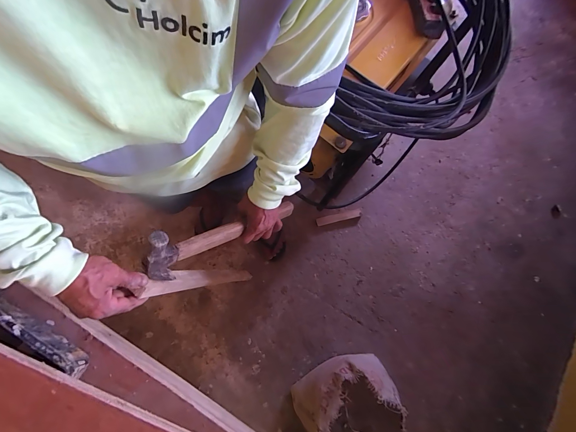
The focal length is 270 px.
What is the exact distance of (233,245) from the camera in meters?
1.20

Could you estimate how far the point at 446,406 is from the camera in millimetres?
1033

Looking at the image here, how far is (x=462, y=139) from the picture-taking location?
1.25m

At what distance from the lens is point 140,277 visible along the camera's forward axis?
15.83 inches

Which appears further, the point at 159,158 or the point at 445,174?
the point at 445,174

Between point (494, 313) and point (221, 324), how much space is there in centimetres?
113.7

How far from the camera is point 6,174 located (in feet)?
1.01

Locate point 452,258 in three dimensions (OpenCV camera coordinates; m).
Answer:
(0.741, 0.191, 1.218)

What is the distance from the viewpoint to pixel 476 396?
3.437ft

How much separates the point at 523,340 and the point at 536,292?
222 millimetres

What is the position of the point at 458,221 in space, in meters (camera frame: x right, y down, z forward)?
(0.790, 0.026, 1.252)

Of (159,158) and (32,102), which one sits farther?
(159,158)

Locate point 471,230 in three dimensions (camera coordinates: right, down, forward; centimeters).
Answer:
(84.4, 6.5, 124.7)

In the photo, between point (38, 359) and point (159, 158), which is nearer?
point (159, 158)

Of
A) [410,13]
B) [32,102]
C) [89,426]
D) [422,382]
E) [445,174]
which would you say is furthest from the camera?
[445,174]

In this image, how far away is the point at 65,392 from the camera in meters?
0.33

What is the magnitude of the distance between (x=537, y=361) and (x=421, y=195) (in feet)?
2.56

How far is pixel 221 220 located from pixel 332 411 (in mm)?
831

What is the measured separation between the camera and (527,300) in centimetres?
115.6

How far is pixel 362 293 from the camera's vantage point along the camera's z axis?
1.16m

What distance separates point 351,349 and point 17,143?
3.825 ft

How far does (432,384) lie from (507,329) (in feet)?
1.27

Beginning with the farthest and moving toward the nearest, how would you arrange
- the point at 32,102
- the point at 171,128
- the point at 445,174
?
the point at 445,174
the point at 171,128
the point at 32,102
